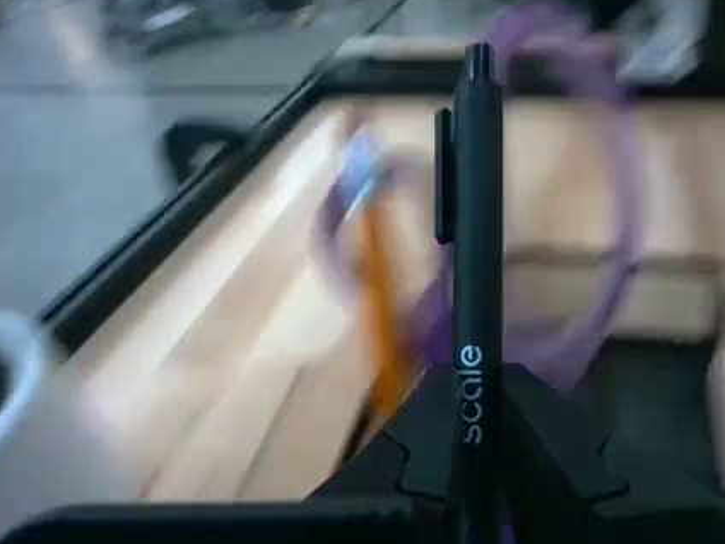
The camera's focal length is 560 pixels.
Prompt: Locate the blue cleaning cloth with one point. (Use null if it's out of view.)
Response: null

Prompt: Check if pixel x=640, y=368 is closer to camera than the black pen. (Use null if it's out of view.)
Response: No

